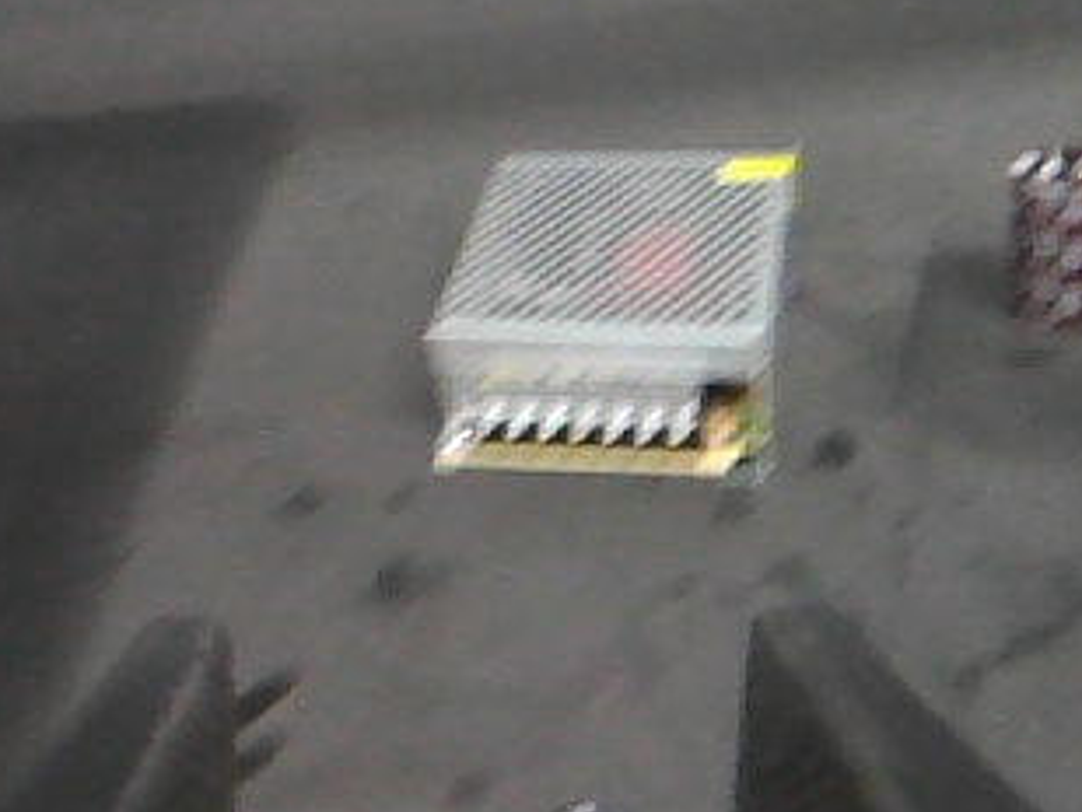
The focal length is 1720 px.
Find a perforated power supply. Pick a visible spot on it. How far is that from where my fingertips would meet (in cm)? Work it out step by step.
Where the fingertips would meet: at (497, 732), depth ~ 12.0 cm
Perforated power supply: at (597, 341), depth ~ 49.0 cm
Ahead = object depth - fingertip depth = 49.0 - 12.0 = 37.0 cm
Right of the fingertips ~ 2.9 cm
Down from the fingertips ~ -1.9 cm
Distance = sqrt(ahead**2 + right**2 + down**2) = sqrt(37.0**2 + 2.9**2 + (-1.9)**2) = 37.2 cm
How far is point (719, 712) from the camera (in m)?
0.417
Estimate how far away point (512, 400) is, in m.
0.501
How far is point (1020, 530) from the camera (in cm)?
45.9
